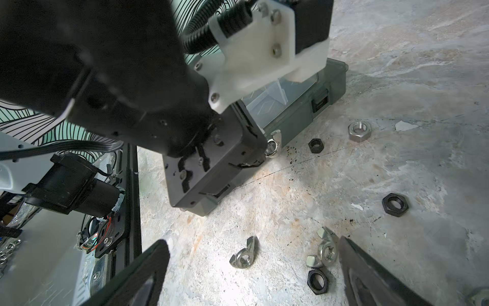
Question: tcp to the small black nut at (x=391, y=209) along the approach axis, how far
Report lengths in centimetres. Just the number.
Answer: 5.9

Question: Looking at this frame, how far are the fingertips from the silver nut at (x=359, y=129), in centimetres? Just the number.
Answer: 21.1

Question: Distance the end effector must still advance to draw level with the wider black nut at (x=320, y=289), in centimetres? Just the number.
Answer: 2.5

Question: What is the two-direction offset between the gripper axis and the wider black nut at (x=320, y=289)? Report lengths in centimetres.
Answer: right: 6.4; down: 9.1

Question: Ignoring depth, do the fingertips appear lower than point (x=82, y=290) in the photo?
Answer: no

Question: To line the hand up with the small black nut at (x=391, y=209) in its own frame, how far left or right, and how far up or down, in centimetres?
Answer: right: 13.5; down: 3.4

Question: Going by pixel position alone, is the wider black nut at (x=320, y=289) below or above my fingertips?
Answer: below

